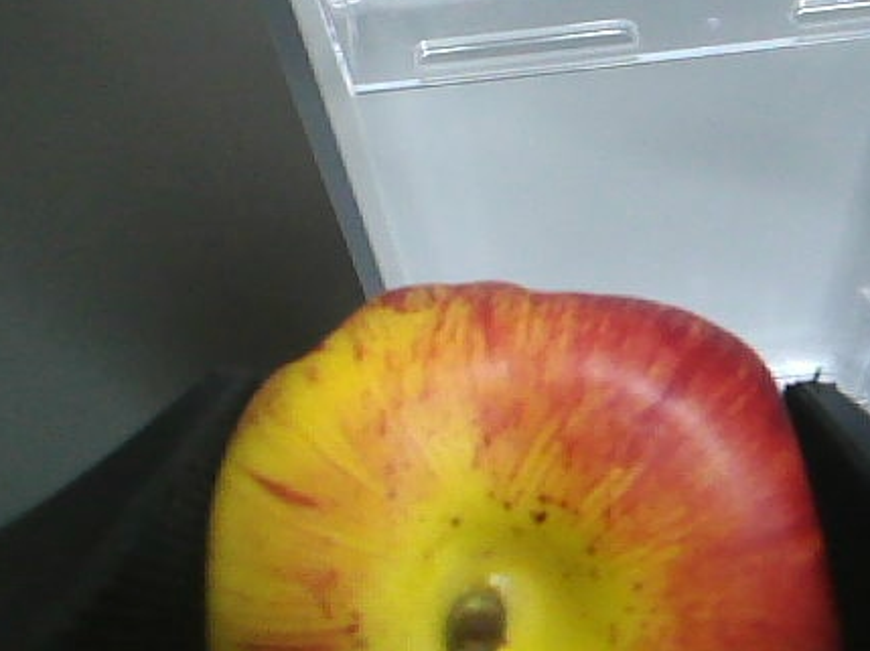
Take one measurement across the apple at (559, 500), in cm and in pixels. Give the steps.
Real span ≈ 5.6 cm
Edge pixels: (215, 500), (810, 500)
Span in pixels = 810 − 215 = 595 px
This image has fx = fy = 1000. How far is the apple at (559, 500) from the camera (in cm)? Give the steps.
Distance = focal length × real span ÷ span in pixels = 1000 × 5.6 ÷ 595 = 9.4 cm
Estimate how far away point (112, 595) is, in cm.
7.4
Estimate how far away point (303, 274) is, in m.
1.66
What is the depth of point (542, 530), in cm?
9.2
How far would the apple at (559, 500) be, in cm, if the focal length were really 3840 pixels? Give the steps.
Distance = focal length × real span ÷ span in pixels = 3840 × 5.6 ÷ 595 = 36.1 cm
